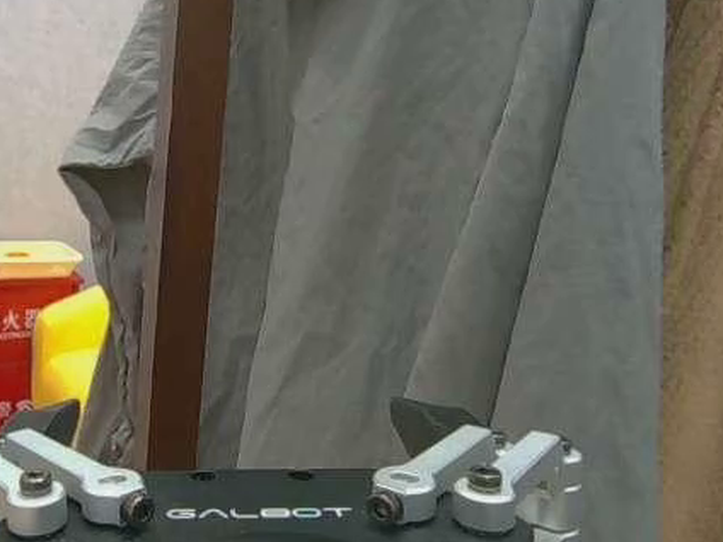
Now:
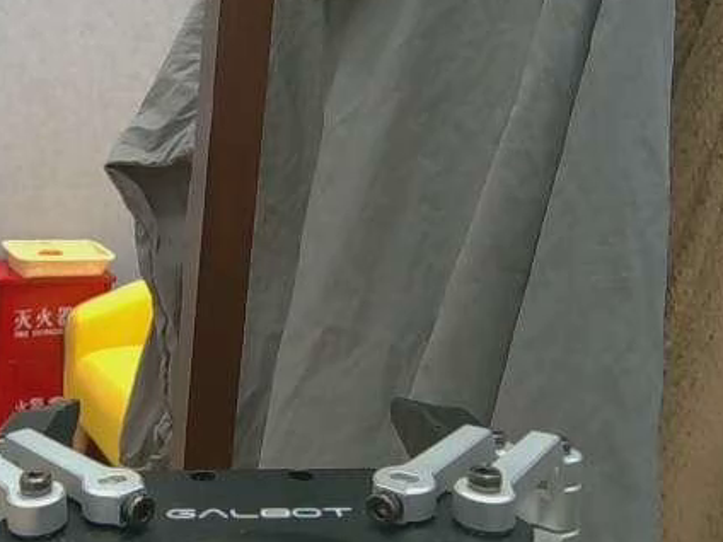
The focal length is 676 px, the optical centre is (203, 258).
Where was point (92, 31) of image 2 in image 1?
[58, 30]
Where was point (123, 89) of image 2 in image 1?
[90, 88]
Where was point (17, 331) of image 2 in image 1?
out of view
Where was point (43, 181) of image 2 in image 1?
[9, 182]
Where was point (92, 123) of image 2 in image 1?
[59, 123]
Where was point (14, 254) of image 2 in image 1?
out of view
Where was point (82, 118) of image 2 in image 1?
[48, 118]
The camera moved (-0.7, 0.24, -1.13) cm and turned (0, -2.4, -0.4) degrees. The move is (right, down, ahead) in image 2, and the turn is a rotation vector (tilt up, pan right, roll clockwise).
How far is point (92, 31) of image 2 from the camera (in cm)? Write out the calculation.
In image 1: (58, 30)
Lens distortion: small
Corrected for the turn = (58, 30) rotated by (0, 2.4, 0.4) degrees = (89, 31)
Shift in x = 89 − 92 = -3 px, too small to triangulate
Depth by eye ≈ 198.6 cm
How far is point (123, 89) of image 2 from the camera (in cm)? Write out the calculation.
In image 1: (90, 88)
Lens distortion: small
Corrected for the turn = (90, 88) rotated by (0, 2.4, 0.4) degrees = (120, 88)
Shift in x = 120 − 123 = -3 px, too small to triangulate
Depth by eye ≈ 206.6 cm
